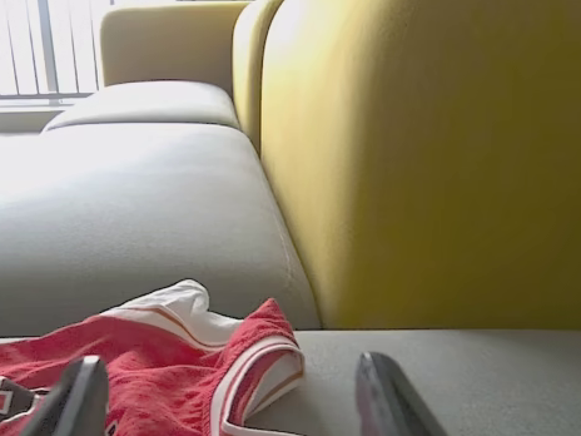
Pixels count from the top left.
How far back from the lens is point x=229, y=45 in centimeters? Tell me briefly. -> 257.5 centimetres from the camera.
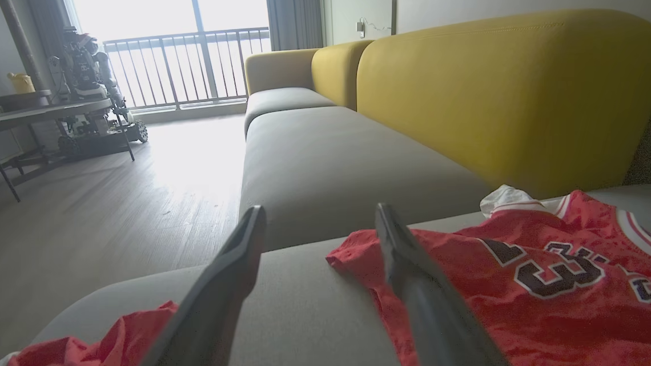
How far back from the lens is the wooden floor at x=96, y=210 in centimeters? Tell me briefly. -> 135.0 centimetres from the camera.
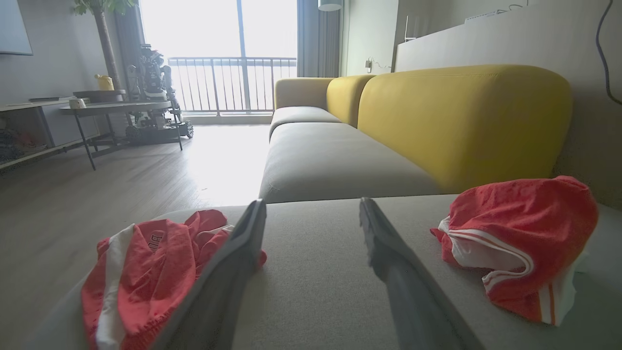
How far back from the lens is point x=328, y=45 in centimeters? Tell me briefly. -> 333.7 centimetres from the camera.
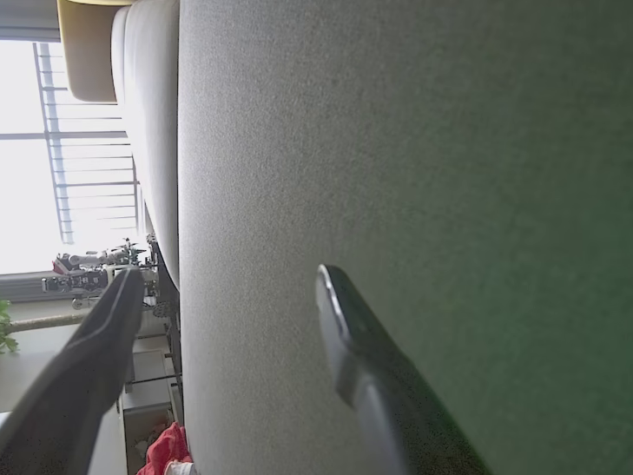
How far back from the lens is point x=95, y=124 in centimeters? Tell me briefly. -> 337.7 centimetres from the camera.
